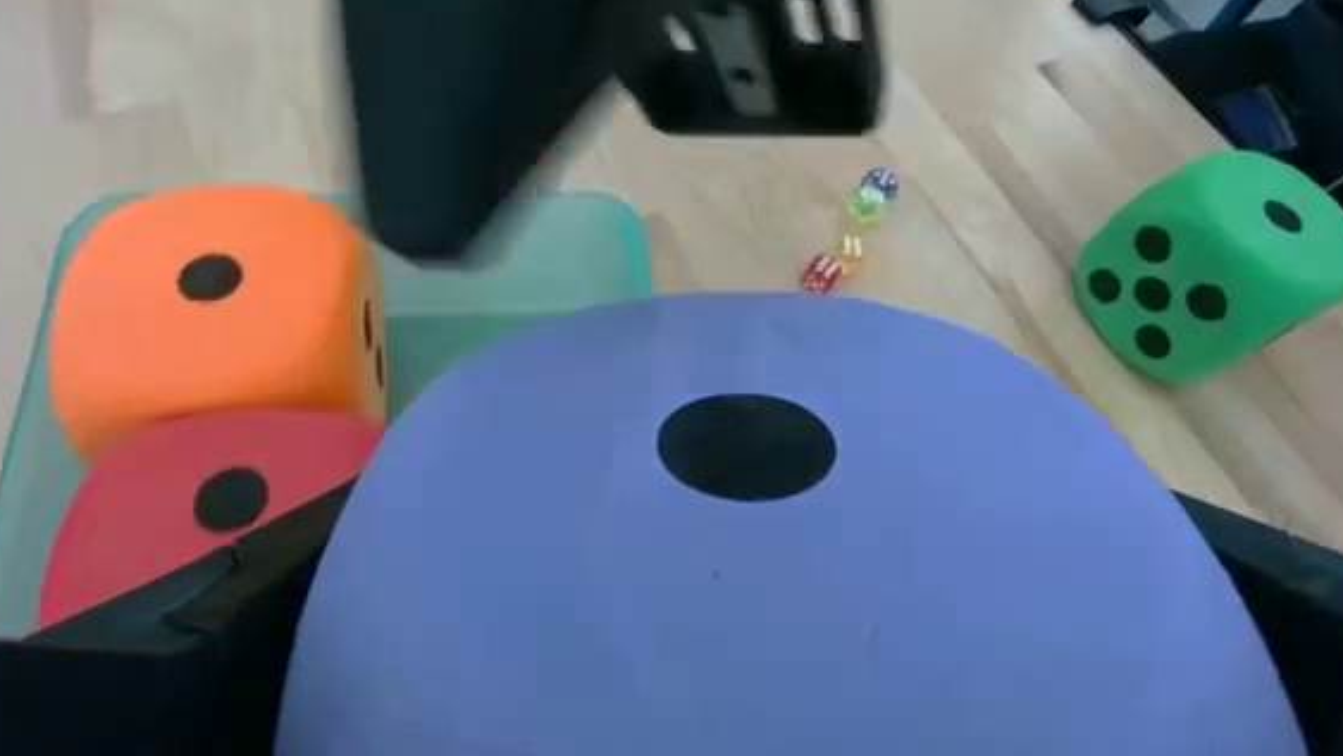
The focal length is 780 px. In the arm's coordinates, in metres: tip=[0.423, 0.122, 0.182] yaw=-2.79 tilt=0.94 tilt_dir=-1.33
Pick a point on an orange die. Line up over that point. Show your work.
Orange die: at (218, 311)
Going straight down, the gripper lands at: (728, 469)
Gap right in the image ≈ -0.119 m
Gap up in the image ≈ 0.078 m
Image right, in the arm's axes = (cos(yaw), sin(yaw)) = (cos(-2.79), sin(-2.79)) = (-0.939, -0.344)
Image up, in the arm's axes = (-sin(yaw), cos(yaw)) = (0.344, -0.939)
Move = gap right * image right + gap up * image up = -0.119 * (-0.939, -0.344) + 0.078 * (0.344, -0.939) = (0.139, -0.032) m
New position = tip + move = (0.423, 0.122) + (0.139, -0.032) = (0.562, 0.090) m
Length of the move = sqrt(0.139^2 + (-0.032)^2) = 0.143 m
Lined up to begin with (within 0.02 m)? 0.143 >= 0.02, so no
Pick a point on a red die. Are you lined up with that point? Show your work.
Red die: at (208, 473)
Going straight down, the gripper lands at: (728, 469)
Gap right in the image ≈ -0.106 m
Gap up in the image ≈ 0.029 m
Image right, in the arm's axes = (cos(yaw), sin(yaw)) = (cos(-2.79), sin(-2.79)) = (-0.939, -0.344)
Image up, in the arm's axes = (-sin(yaw), cos(yaw)) = (0.344, -0.939)
Move = gap right * image right + gap up * image up = -0.106 * (-0.939, -0.344) + 0.029 * (0.344, -0.939) = (0.110, 0.009) m
New position = tip + move = (0.423, 0.122) + (0.110, 0.009) = (0.533, 0.131) m
Length of the move = sqrt(0.110^2 + 0.009^2) = 0.110 m
Lined up (within 0.02 m)? 0.110 >= 0.02, so no
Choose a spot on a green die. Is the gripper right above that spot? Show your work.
Green die: at (1227, 256)
Going straight down, the gripper lands at: (728, 469)
Gap right in the image ≈ 0.243 m
Gap up in the image ≈ 0.157 m
Image right, in the arm's axes = (cos(yaw), sin(yaw)) = (cos(-2.79), sin(-2.79)) = (-0.939, -0.344)
Image up, in the arm's axes = (-sin(yaw), cos(yaw)) = (0.344, -0.939)
Move = gap right * image right + gap up * image up = 0.243 * (-0.939, -0.344) + 0.157 * (0.344, -0.939) = (-0.174, -0.231) m
New position = tip + move = (0.423, 0.122) + (-0.174, -0.231) = (0.249, -0.109) m
Length of the move = sqrt((-0.174)^2 + (-0.231)^2) = 0.289 m
Lined up (within 0.02 m)? 0.289 >= 0.02, so no
